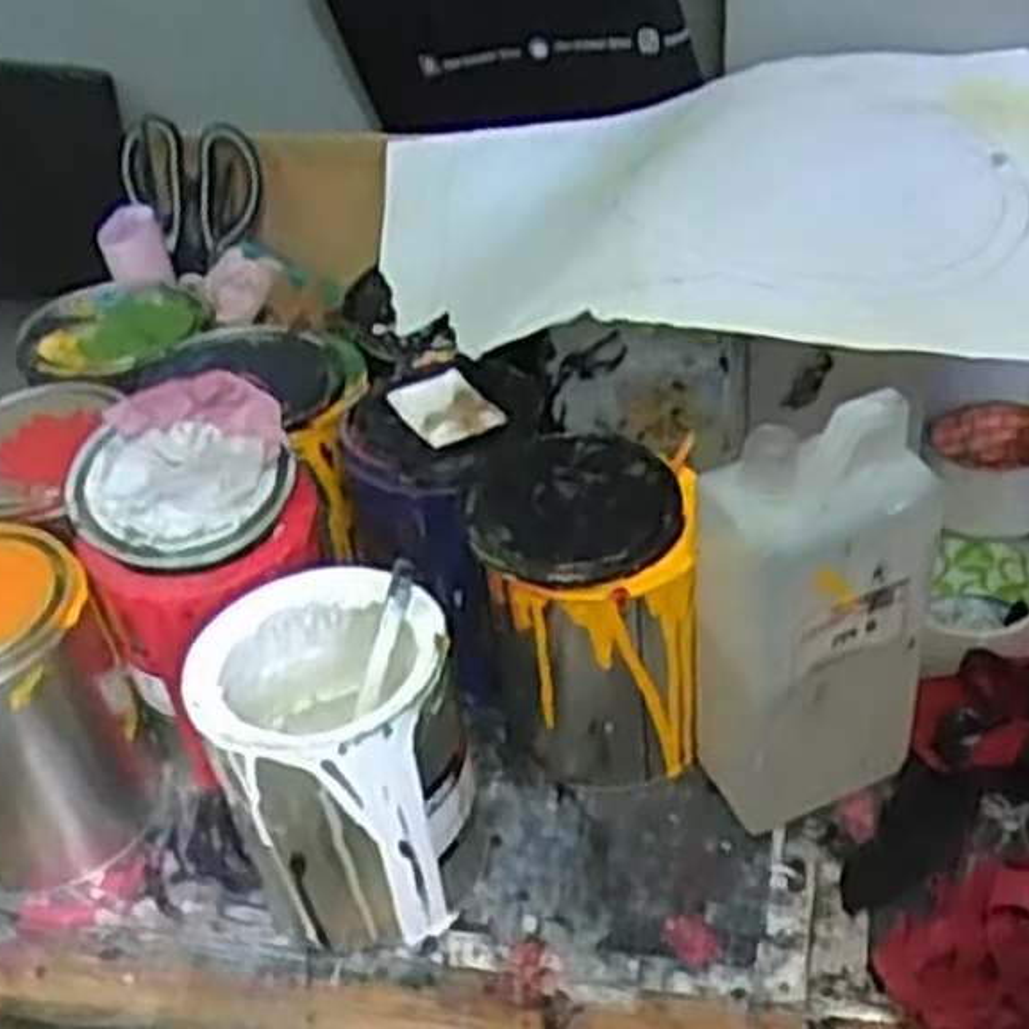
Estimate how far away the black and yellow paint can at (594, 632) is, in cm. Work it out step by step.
Opposite edges: (581, 434), (578, 786)
Real size ≈ 17.7 cm
Size in the image = √((581 - 578)² + (786 - 434)²) = 352 px
Focal length ≈ 1330 px
Depth = focal length × real size / size in the image = 1330 × 17.7 / 352 = 66.9 cm
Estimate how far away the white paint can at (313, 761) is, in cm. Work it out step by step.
Opposite edges: (335, 565), (335, 952)
Real size ≈ 17.8 cm
Size in the image = 952 - 565 = 387 px
Depth = focal length × real size / size in the image = 1330 × 17.8 / 387 = 61.2 cm
